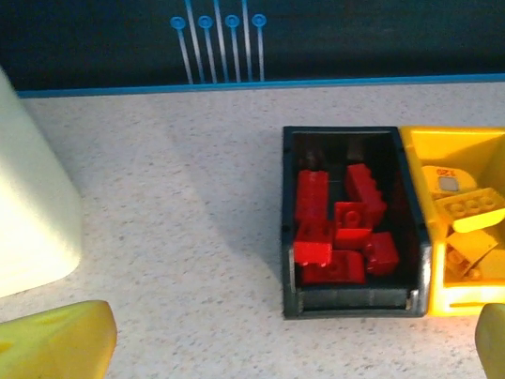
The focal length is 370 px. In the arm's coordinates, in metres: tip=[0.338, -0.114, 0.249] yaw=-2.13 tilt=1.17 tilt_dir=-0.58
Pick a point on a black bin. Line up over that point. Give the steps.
Black bin: at (355, 300)
Where the gripper would land: below the image
Offset right in the image ≈ 0.058 m
Offset up in the image ≈ 0.090 m
Image right, in the arm's axes = (cos(yaw), sin(yaw)) = (cos(-2.13), sin(-2.13)) = (-0.531, -0.848)
Image up, in the arm's axes = (-sin(yaw), cos(yaw)) = (0.848, -0.531)
Move = offset right · image right + offset up · image up = 0.058 · (-0.531, -0.848) + 0.090 · (0.848, -0.531) = (0.046, -0.097) m
Goal = tip + move = (0.338, -0.114) + (0.046, -0.097) = (0.384, -0.211) m
Distance to move = √(0.046² + (-0.097)²) = 0.107 m
Lined up to begin with (within 0.02 m)? 0.107 ≥ 0.02, so no
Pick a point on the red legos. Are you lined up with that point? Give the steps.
Red legos: at (341, 232)
Where the gripper would land: below the image
Offset right in the image ≈ 0.051 m
Offset up in the image ≈ 0.154 m
Image right, in the arm's axes = (cos(yaw), sin(yaw)) = (cos(-2.13), sin(-2.13)) = (-0.531, -0.848)
Image up, in the arm's axes = (-sin(yaw), cos(yaw)) = (0.848, -0.531)
Move = offset right · image right + offset up · image up = 0.051 · (-0.531, -0.848) + 0.154 · (0.848, -0.531) = (0.104, -0.125) m
Goal = tip + move = (0.338, -0.114) + (0.104, -0.125) = (0.442, -0.239) m
Distance to move = √(0.104² + (-0.125)²) = 0.163 m
Lined up (within 0.02 m)? 0.163 ≥ 0.02, so no
